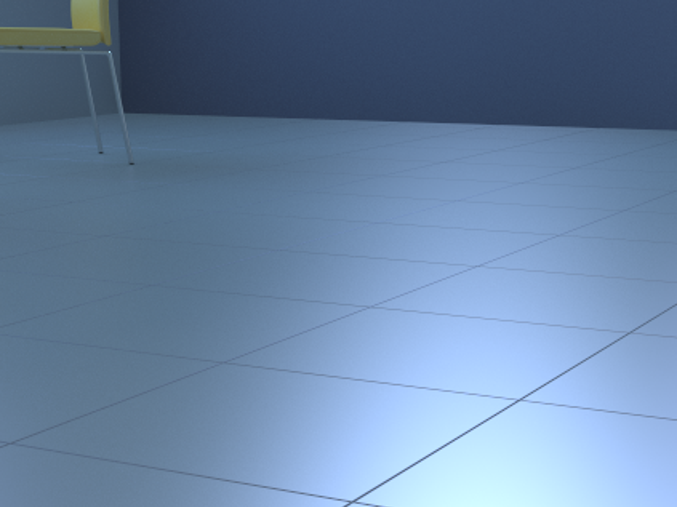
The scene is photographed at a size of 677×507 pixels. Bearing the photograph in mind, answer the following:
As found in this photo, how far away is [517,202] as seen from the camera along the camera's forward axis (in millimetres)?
3071

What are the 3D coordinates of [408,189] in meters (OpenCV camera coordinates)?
(0.17, -0.15, 3.32)

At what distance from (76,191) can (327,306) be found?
4.98 ft

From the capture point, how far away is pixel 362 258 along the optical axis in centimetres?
242

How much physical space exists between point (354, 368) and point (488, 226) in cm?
111

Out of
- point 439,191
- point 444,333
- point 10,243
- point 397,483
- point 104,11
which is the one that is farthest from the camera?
point 104,11

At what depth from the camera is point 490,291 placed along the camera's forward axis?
6.92 ft

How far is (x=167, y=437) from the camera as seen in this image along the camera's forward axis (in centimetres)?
143

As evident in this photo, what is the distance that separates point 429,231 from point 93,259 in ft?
2.09

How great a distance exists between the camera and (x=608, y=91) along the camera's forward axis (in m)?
4.89

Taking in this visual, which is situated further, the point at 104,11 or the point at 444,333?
the point at 104,11

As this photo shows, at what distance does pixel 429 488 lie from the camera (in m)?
1.26

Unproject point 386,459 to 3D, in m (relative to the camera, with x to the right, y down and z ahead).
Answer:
(0.05, 0.19, 1.34)

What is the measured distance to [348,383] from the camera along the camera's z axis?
63.7 inches

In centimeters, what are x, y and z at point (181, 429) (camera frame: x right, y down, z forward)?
(-16, 18, 146)

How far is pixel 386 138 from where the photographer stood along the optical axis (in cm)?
466

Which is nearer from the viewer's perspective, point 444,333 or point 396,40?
point 444,333

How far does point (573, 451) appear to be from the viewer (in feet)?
4.41

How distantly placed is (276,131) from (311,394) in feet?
11.3

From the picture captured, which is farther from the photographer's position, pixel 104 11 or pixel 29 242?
pixel 104 11

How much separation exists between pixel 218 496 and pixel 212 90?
4606 millimetres

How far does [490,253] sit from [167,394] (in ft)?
3.19

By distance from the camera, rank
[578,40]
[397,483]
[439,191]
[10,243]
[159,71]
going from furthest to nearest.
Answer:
[159,71]
[578,40]
[439,191]
[10,243]
[397,483]
